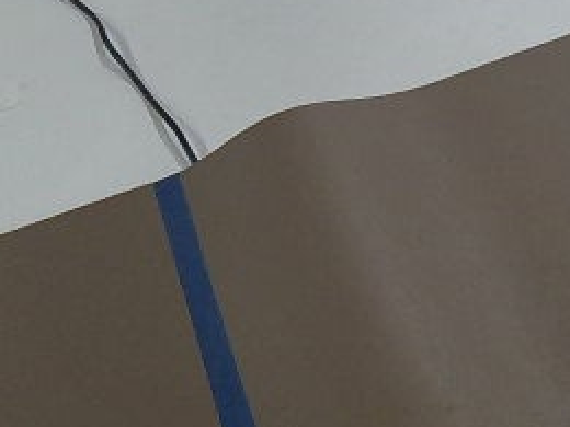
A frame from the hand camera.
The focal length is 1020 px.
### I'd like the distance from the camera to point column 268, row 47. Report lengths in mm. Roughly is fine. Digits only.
582

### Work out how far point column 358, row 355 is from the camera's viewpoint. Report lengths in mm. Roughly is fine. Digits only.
320

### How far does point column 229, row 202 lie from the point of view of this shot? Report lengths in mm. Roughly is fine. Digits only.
372

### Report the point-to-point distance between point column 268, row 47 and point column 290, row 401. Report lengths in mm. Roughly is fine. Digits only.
307

